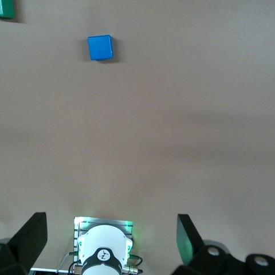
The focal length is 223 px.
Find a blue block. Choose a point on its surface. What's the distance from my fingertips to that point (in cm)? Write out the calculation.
Where the fingertips would meet: at (114, 219), depth: about 16.4 cm
Blue block: at (100, 47), depth: about 49.2 cm
Ahead = object depth - fingertip depth = 49.2 - 16.4 = 32.8 cm
Right of the fingertips: about -5.3 cm
Down from the fingertips: about -26.3 cm
Total distance = sqrt(ahead^2 + right^2 + down^2) = sqrt(32.8^2 + (-5.3)^2 + (-26.3)^2) = 42.4 cm
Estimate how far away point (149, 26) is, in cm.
52.0
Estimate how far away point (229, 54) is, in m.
0.543
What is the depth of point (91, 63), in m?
0.549
